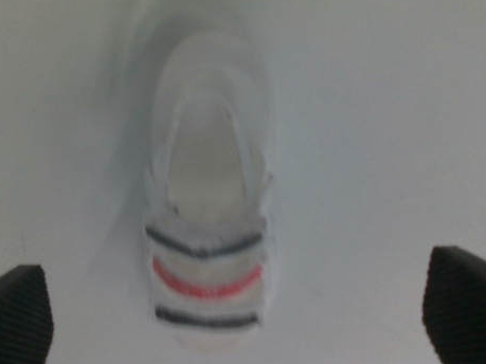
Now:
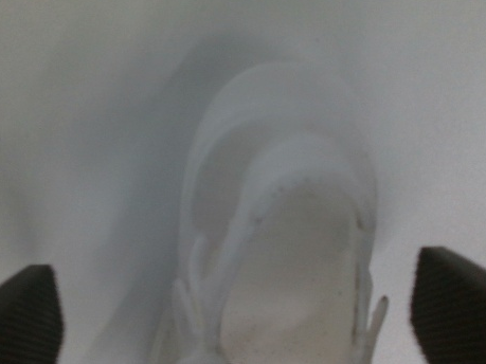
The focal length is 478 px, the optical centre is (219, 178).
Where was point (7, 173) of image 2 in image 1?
[43, 123]
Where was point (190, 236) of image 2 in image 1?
[166, 161]
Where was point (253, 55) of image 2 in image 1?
[198, 33]
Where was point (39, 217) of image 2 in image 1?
[65, 153]
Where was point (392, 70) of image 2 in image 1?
[290, 37]
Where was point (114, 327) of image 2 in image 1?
[121, 229]
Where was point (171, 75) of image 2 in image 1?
[145, 50]
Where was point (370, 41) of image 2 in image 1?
[273, 19]
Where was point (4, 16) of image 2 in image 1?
[35, 18]
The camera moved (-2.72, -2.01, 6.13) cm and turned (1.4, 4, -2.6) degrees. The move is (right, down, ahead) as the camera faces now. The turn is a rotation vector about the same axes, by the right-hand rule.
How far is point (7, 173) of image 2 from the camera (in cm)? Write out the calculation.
In image 1: (43, 123)
Lens distortion: small
Without the rotation = (43, 123) rotated by (-1.4, -4, 2.6) degrees = (7, 125)
Parallax in y = 125 - 173 = -48 px
Pixels from centre = 125 - 178 = -53 px
Depth = (focal length × move down - pixels from centre × move ahead) / parallax = (478 × (-2.01) - (-53) × 6.13) / (-48) = (-960.78 - (-324.89)) / (-48) = -635.89 / (-48) = 13.2 cm
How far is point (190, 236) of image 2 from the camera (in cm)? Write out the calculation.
In image 1: (166, 161)
Lens distortion: small
Without the rotation = (166, 161) rotated by (-1.4, -4, 2.6) degrees = (133, 169)
Parallax in y = 169 - 236 = -67 px
Pixels from centre = 169 - 178 = -9 px
Depth = (focal length × move down - pixels from centre × move ahead) / parallax = (478 × (-2.01) - (-9) × 6.13) / (-67) = (-960.78 - (-55.17)) / (-67) = -905.61 / (-67) = 13.5 cm
